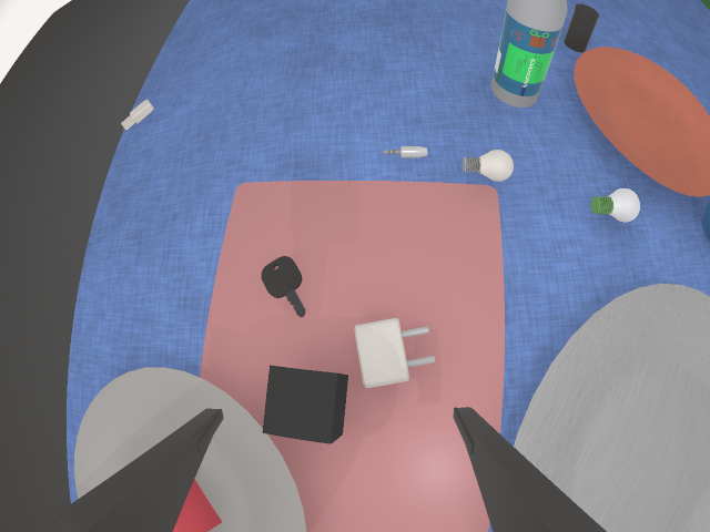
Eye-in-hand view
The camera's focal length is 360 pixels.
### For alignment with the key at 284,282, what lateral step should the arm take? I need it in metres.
left: 0.044 metres

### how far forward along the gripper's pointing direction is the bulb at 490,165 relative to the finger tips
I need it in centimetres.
13.4 centimetres

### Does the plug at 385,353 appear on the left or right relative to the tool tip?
right

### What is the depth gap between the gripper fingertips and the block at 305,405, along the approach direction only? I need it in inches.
2.2 inches

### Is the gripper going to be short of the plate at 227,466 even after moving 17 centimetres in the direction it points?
no

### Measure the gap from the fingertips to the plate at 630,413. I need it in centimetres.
21.6 centimetres

